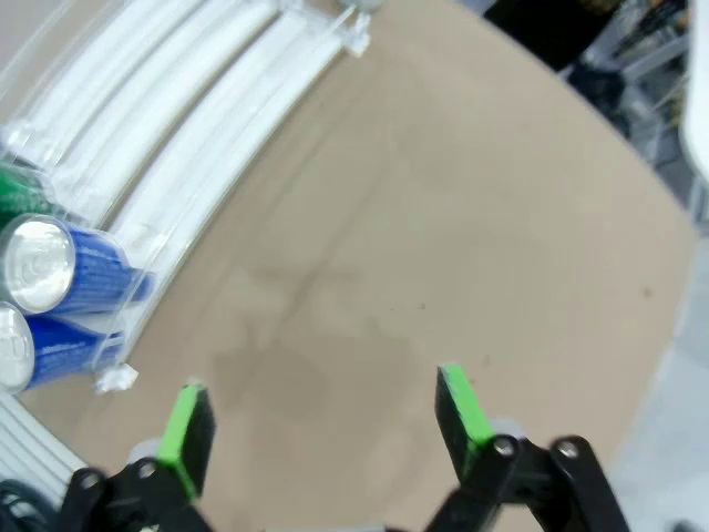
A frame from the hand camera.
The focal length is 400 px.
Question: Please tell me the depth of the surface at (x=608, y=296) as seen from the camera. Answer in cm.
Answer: 36.9 cm

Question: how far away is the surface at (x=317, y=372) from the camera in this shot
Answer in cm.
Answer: 31.8 cm

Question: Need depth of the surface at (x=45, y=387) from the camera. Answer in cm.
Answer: 27.8 cm

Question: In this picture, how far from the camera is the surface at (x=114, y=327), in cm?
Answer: 26.5 cm

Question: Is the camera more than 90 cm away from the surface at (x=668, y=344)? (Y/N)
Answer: N

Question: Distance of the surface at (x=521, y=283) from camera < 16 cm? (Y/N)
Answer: N

